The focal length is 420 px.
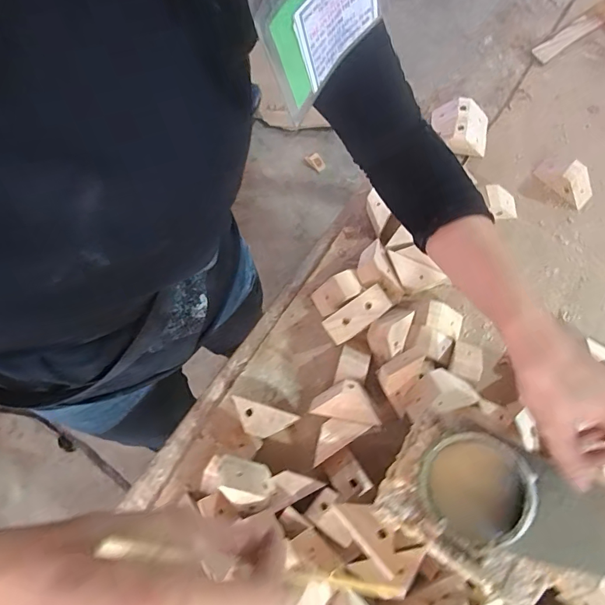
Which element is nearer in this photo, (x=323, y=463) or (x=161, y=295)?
(x=161, y=295)

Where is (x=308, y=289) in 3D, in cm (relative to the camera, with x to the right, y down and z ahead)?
(1.2, -1.6, 57.3)

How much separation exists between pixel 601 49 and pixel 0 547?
3.013 feet

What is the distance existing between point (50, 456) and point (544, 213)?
1.520 meters

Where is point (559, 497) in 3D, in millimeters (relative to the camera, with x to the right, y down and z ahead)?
(198, 150, 295)

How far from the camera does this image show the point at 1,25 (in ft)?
0.595

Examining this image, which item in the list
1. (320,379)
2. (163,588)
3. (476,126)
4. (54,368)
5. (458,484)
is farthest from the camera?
(476,126)

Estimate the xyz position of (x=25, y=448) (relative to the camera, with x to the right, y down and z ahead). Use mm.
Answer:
(-855, 464, 1439)

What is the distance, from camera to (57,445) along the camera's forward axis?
4.617ft

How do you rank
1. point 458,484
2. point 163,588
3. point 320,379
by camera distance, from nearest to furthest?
point 163,588 < point 458,484 < point 320,379

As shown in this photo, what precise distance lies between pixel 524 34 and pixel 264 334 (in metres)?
0.656

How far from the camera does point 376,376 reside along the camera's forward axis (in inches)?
20.46

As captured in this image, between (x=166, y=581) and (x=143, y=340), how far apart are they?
26.2cm

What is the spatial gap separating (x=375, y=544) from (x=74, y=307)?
0.323 meters

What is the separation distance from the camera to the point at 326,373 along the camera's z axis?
532 mm

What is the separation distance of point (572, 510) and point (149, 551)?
28.8cm

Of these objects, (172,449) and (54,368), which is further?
(172,449)

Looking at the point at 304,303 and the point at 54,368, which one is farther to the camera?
the point at 304,303

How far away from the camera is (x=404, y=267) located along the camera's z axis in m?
0.528

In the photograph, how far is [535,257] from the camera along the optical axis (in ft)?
1.813

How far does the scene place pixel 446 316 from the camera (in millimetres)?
514

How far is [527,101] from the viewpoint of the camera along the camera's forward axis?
625 mm

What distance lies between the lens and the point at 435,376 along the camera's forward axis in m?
0.459
